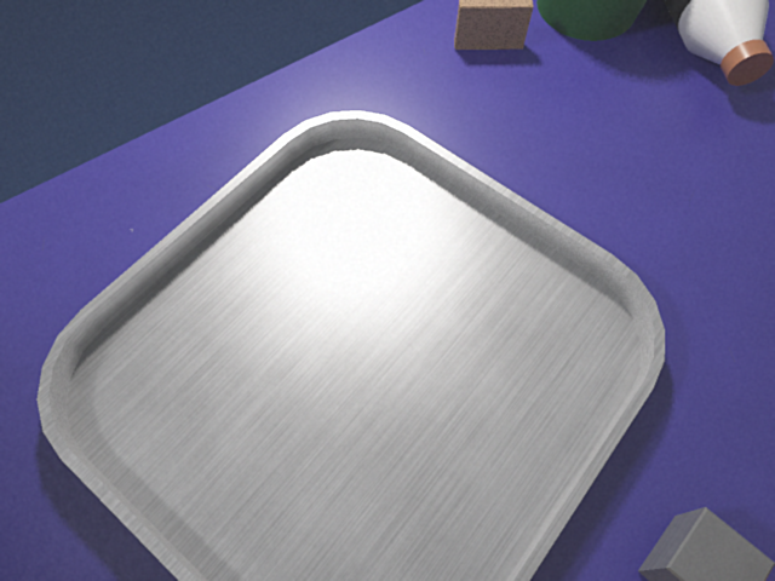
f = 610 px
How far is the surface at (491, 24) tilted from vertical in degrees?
0 degrees
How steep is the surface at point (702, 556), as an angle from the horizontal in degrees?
0 degrees
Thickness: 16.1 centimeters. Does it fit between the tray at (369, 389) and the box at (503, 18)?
no
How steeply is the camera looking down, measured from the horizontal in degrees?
63 degrees
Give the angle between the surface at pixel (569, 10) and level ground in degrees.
84 degrees
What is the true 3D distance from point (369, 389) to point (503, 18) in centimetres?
29.2 centimeters
